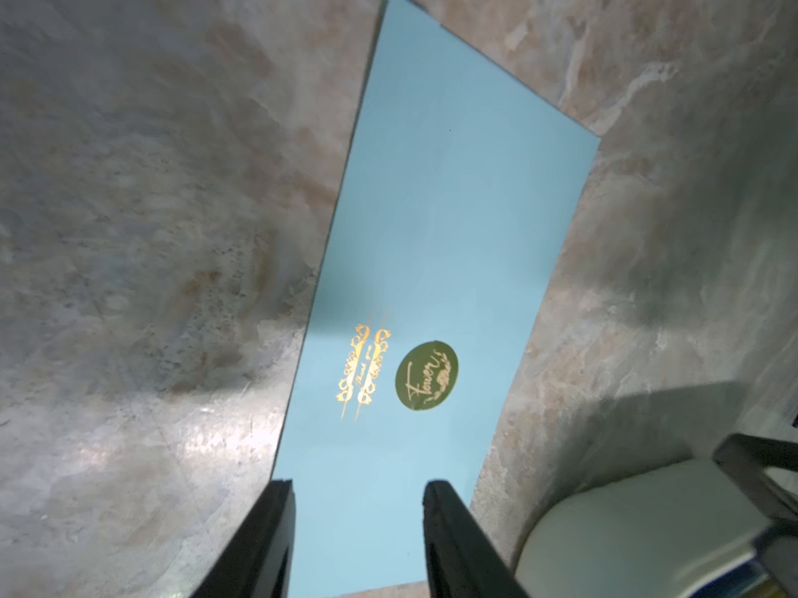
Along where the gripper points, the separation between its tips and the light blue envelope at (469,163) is 0.074 meters.
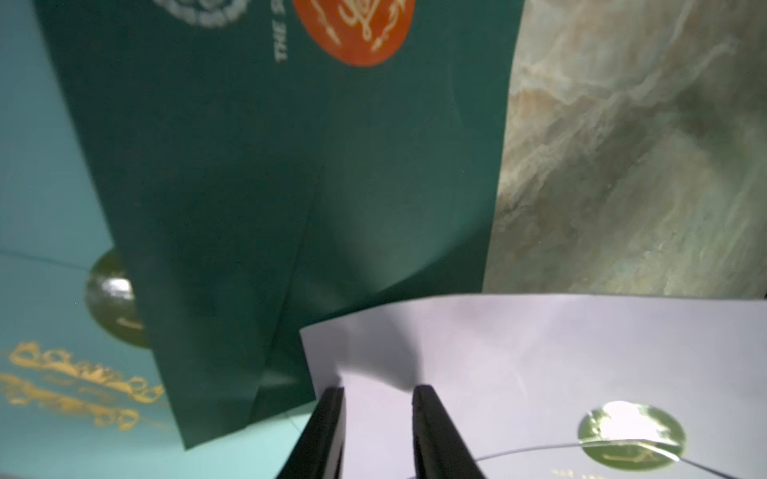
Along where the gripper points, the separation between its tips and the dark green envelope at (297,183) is 0.008 meters.
